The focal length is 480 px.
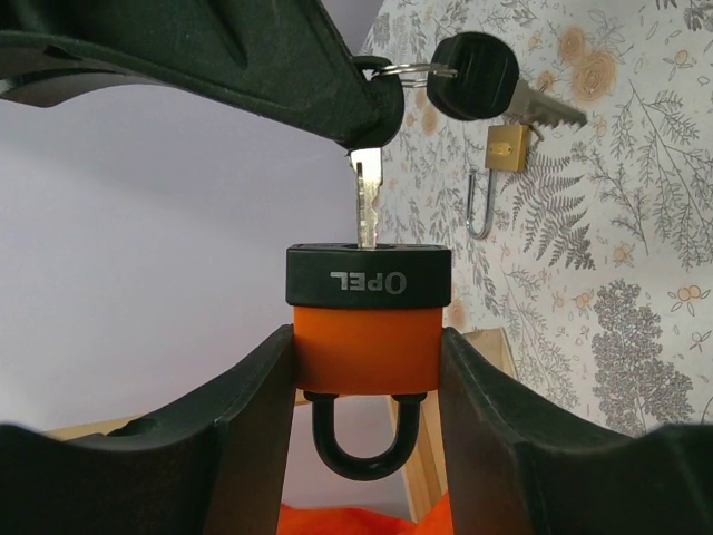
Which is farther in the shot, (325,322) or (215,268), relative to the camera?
(215,268)

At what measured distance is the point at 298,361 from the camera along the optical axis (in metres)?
0.134

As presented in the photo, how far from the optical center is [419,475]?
25.83 inches

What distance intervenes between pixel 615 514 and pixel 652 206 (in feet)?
1.244

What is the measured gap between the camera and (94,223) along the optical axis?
2.308 ft

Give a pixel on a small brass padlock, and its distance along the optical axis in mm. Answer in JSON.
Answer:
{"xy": [498, 162], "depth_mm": 497}

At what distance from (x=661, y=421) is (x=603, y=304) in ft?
0.331

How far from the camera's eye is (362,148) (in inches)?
4.98

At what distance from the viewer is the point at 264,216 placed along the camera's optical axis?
0.801 m

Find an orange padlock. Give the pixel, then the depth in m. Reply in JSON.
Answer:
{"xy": [369, 340], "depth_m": 0.128}

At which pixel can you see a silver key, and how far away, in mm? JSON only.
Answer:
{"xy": [367, 201], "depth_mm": 131}

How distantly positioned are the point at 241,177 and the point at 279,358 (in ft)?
2.428

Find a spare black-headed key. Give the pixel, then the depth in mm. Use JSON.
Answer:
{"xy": [476, 76], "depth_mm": 129}

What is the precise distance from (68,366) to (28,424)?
78 mm

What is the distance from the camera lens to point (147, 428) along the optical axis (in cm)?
7.3

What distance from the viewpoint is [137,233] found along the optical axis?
0.720 m

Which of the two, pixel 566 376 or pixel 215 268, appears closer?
pixel 566 376

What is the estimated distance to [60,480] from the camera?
41mm

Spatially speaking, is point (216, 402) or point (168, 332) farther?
point (168, 332)

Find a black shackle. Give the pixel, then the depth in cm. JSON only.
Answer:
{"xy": [359, 440], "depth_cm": 69.8}

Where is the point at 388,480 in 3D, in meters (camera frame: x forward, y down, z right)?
(0.685, 0.308, 0.046)

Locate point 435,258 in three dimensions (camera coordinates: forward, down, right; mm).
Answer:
(129, -3, 21)
